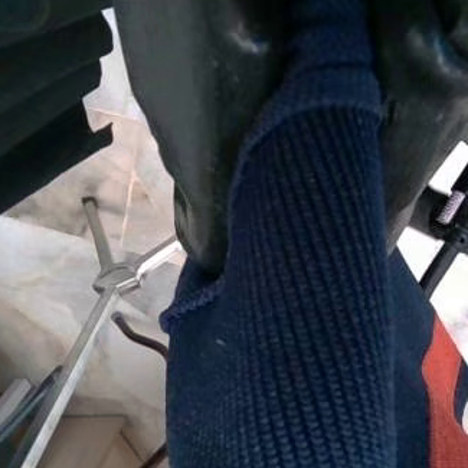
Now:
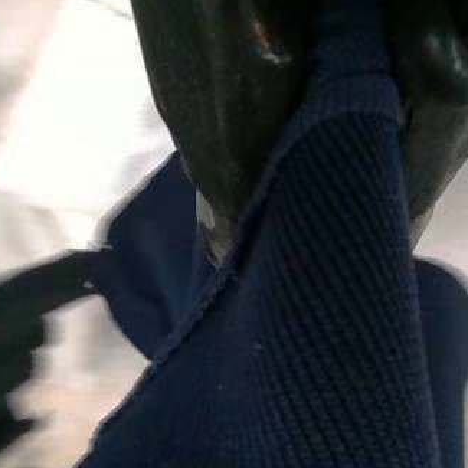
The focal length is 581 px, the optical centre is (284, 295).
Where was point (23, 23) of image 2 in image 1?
out of view
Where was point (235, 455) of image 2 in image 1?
on the gripper
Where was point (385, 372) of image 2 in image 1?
on the gripper
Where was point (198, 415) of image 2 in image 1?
on the gripper
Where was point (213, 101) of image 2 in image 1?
on the gripper
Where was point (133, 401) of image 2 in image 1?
on the gripper
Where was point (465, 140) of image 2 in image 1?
on the gripper
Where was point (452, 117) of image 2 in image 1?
on the gripper
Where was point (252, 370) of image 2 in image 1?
on the gripper
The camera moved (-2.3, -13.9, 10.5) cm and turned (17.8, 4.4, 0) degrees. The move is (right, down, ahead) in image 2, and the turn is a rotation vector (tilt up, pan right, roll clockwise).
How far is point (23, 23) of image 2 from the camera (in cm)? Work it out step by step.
In image 1: out of view, so can't triangulate
Depth by eye ≈ 77.8 cm
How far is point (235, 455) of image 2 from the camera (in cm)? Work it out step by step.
In image 1: it moves with the camera, so can't triangulate
Depth by eye ≈ 5.6 cm
